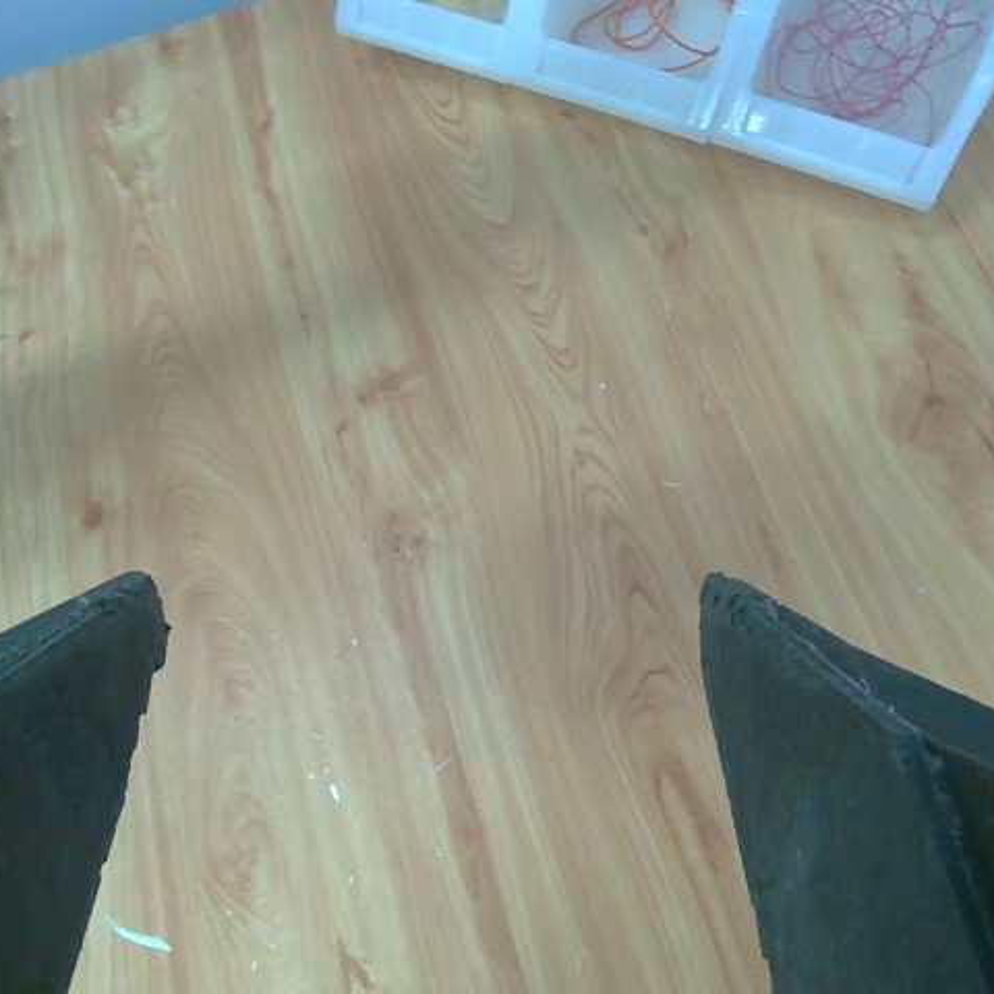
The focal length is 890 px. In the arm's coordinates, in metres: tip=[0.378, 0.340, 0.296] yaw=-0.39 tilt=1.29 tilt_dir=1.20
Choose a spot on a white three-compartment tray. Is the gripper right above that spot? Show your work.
White three-compartment tray: at (779, 102)
Going straight down, the gripper lands at: (488, 776)
Gap right in the picture ≈ 0.163 m
Gap up in the picture ≈ 0.333 m
Picture right, in the arm's axes = (cos(yaw), sin(yaw)) = (cos(-0.39), sin(-0.39)) = (0.925, -0.380)
Picture up, in the arm's axes = (-sin(yaw), cos(yaw)) = (0.380, 0.925)
Move = gap right · picture right + gap up · picture up = 0.163 · (0.925, -0.380) + 0.333 · (0.380, 0.925) = (0.277, 0.246) m
Target = tip + move = (0.378, 0.340) + (0.277, 0.246) = (0.655, 0.586) m
Length of the move = √(0.277² + 0.246²) = 0.370 m
Lined up (within 0.02 m)? 0.370 ≥ 0.02, so no
